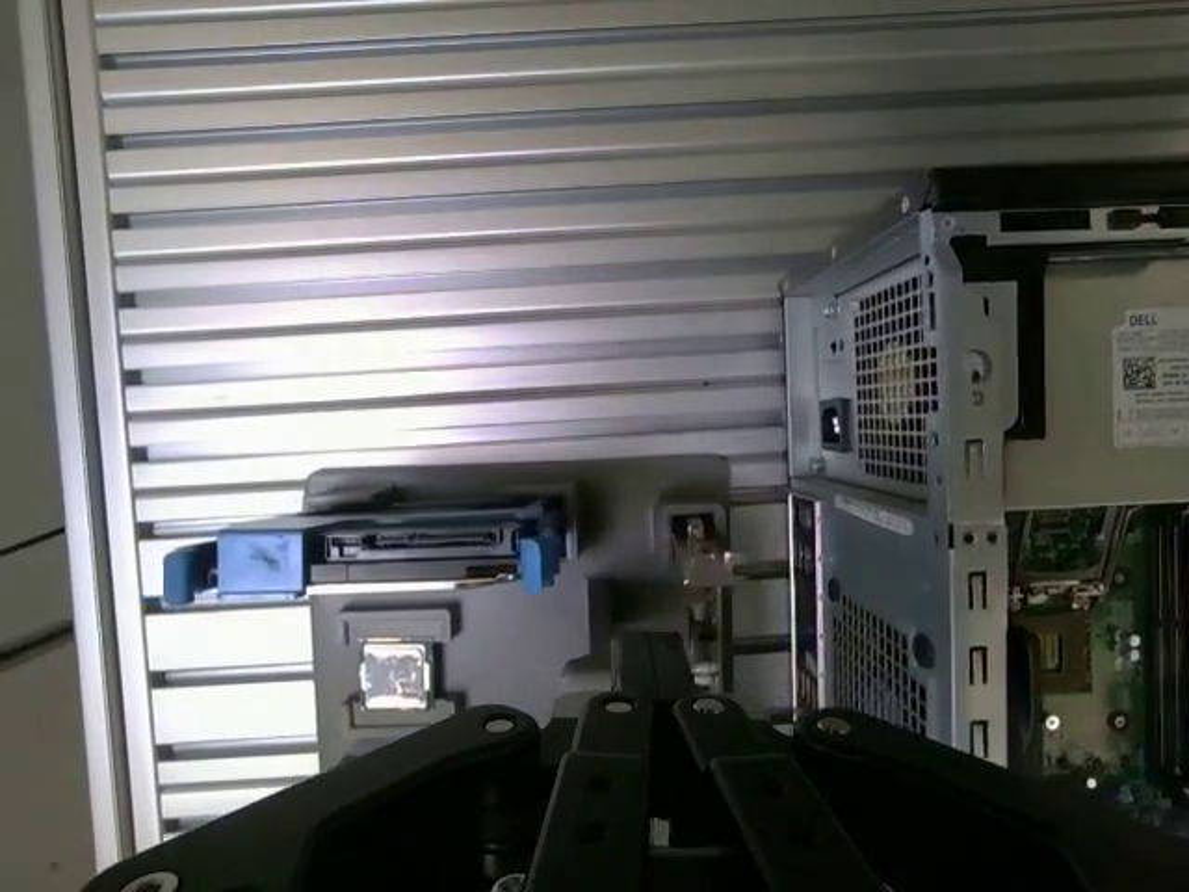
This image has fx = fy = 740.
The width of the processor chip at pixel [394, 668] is 0.034m.
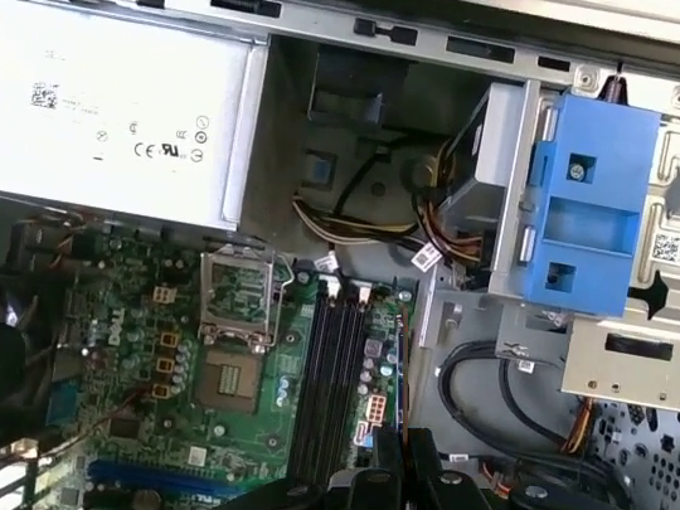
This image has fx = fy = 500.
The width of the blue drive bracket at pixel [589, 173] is 0.042m.
